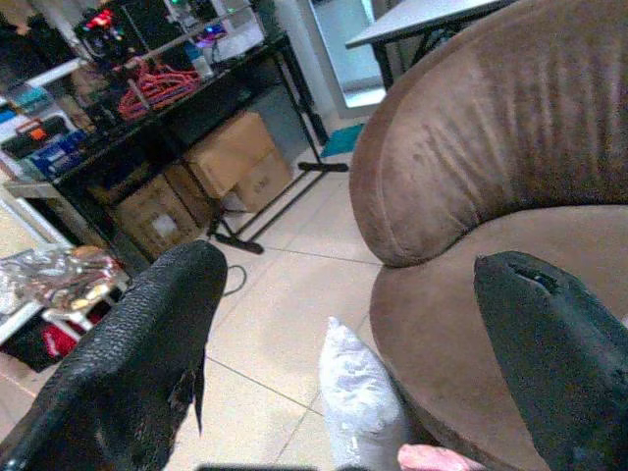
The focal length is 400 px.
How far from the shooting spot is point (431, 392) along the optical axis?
24.30 inches

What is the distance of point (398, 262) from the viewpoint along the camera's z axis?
32.75 inches

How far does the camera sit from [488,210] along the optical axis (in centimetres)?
84.1

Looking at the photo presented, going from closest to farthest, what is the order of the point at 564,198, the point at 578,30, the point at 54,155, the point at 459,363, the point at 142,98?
1. the point at 459,363
2. the point at 578,30
3. the point at 564,198
4. the point at 142,98
5. the point at 54,155

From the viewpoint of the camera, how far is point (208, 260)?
0.08m

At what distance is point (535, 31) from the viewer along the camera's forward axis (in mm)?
717

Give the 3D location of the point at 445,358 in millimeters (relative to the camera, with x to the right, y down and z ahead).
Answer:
(198, 191, 624)

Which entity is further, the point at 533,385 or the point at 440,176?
the point at 440,176

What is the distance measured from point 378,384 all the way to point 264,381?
66.9cm

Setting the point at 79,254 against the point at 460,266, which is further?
the point at 79,254

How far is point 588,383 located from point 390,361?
0.68 meters

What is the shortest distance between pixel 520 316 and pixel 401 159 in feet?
2.31

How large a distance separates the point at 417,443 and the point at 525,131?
0.59 meters

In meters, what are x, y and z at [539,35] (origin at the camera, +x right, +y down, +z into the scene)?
(0.394, -0.361, 0.713)

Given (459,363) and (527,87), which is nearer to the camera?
(459,363)

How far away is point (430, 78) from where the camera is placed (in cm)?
78.1

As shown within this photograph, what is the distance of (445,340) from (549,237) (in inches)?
11.28

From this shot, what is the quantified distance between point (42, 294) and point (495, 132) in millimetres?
1623

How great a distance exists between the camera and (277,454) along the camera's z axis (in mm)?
1048

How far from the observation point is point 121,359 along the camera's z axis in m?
0.07

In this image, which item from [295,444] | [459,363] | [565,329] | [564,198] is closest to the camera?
[565,329]

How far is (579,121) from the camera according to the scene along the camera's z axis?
0.71m

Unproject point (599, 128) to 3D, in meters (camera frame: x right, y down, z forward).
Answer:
(0.488, -0.190, 0.695)
